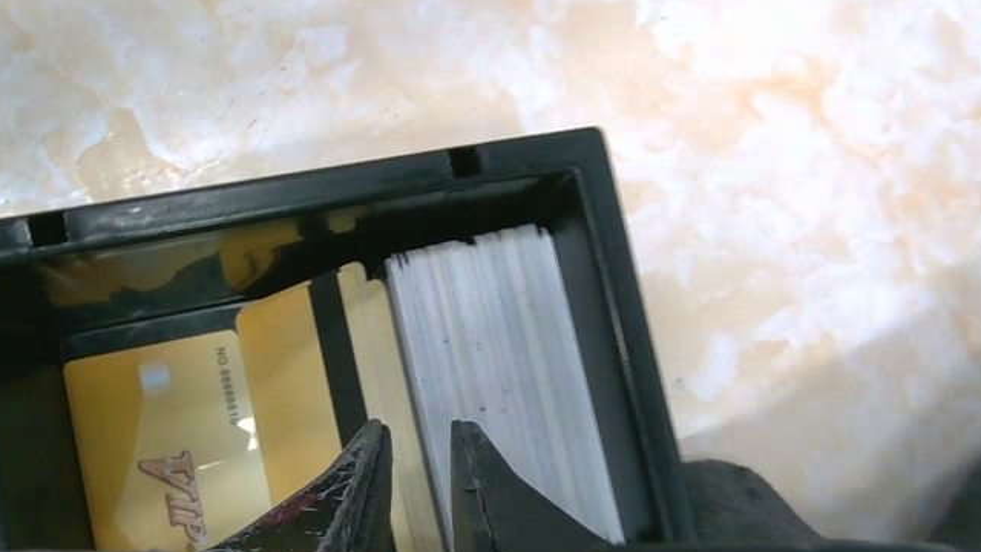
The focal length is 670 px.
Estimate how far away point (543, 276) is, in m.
0.172
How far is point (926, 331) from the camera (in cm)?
25.1
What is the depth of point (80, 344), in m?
0.203
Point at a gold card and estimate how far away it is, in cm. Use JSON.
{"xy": [170, 456], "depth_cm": 20.6}
